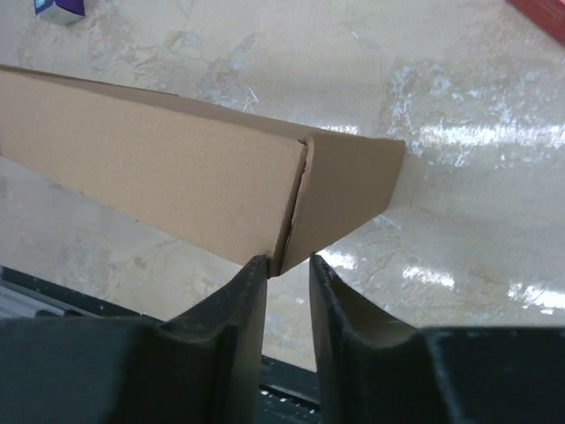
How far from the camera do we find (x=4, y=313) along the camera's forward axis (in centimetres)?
65.5

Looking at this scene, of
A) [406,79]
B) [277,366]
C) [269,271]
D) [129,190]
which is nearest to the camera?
[269,271]

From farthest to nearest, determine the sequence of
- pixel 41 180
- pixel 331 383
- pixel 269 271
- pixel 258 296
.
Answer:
pixel 41 180, pixel 269 271, pixel 258 296, pixel 331 383

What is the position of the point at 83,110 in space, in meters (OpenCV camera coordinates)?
(-0.117, -0.060, 0.195)

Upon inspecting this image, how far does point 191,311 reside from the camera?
3.35 inches

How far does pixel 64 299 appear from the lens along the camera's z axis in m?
0.564

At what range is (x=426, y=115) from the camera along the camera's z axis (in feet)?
0.926

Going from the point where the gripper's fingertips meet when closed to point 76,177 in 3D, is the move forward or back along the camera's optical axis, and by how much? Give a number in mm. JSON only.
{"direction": "forward", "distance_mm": 53}

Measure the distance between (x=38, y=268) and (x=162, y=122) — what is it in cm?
58.0

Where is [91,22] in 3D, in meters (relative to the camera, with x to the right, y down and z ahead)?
(-0.271, -0.266, 0.468)

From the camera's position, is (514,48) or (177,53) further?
(177,53)

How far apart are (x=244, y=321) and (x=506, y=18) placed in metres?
0.292

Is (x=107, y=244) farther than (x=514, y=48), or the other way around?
(x=107, y=244)

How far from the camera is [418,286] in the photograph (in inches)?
11.68

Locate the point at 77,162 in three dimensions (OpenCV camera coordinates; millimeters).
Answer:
(-124, -32, 201)

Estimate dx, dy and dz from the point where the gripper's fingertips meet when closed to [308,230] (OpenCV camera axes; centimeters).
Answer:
(1.0, -1.2, 0.8)

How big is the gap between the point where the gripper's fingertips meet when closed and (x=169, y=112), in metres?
0.088

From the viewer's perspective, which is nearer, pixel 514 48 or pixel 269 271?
pixel 269 271

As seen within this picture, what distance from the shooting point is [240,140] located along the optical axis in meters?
0.143

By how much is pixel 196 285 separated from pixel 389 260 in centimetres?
23.4

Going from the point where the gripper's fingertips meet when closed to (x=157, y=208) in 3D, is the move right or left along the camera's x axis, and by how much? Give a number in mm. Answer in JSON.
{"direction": "left", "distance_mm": 64}

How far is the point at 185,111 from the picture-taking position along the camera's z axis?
165mm

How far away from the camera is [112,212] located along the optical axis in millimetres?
481

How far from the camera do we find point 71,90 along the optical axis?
0.656 feet

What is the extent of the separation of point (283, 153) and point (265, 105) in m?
0.236

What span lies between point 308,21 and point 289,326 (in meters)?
0.299
